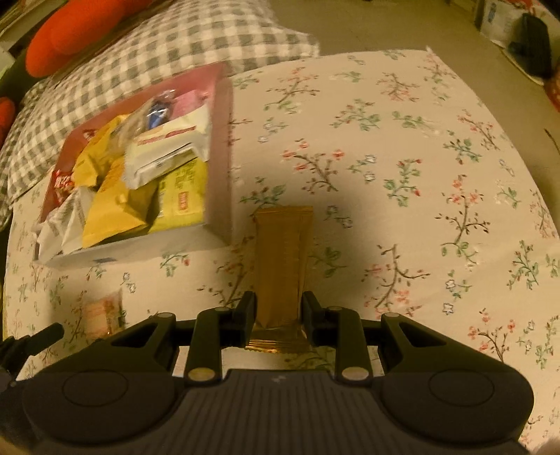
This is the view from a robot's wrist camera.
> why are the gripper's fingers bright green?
they aren't, they're black
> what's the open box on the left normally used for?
it's used for holding and storing small items, like the wrapped packets in it.
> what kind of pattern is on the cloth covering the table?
it has a floral print with little flowers and leafy vines on a cream background.
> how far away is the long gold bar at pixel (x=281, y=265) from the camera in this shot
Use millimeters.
149 millimetres
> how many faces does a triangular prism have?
five faces
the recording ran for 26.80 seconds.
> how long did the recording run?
it ran for 26.80 seconds.
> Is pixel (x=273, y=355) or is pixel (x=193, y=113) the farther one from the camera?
pixel (x=193, y=113)
